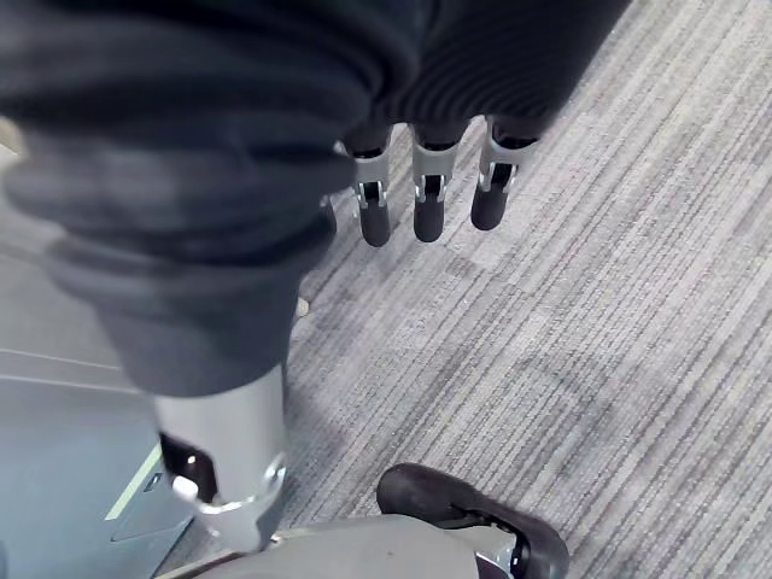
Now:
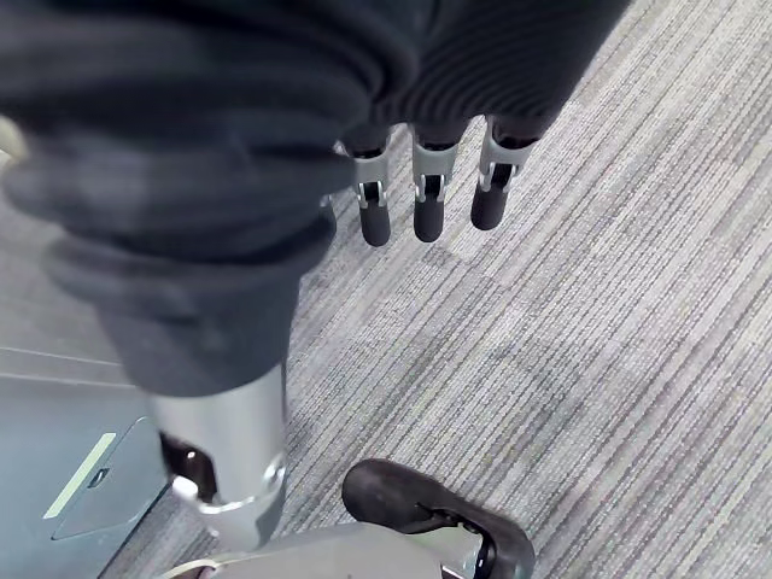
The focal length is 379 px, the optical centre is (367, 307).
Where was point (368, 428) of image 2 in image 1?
[399, 434]
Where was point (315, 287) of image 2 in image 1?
[344, 300]
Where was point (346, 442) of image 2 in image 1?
[379, 447]
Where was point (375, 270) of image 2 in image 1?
[401, 282]
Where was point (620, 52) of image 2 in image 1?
[632, 63]
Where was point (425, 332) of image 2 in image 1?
[451, 339]
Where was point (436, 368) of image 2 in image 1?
[463, 374]
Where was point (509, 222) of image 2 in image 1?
[530, 231]
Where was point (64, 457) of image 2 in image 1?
[127, 461]
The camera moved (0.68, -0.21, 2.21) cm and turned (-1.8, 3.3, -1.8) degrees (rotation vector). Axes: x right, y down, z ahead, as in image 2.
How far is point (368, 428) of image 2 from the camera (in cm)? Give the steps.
In image 1: (399, 434)
Lens distortion: small
With the camera's turn undone = (399, 434) rotated by (1.8, -3.3, 1.8) degrees = (373, 421)
Shift in y = 421 - 428 = -7 px, too small to triangulate
Estimated depth ≈ 42.6 cm
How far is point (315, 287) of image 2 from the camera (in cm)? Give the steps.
In image 1: (344, 300)
Lens distortion: small
With the camera's turn undone = (344, 300) rotated by (1.8, -3.3, 1.8) degrees = (322, 287)
Shift in x = 322 - 315 = 7 px, too small to triangulate
Estimated depth ≈ 49.6 cm
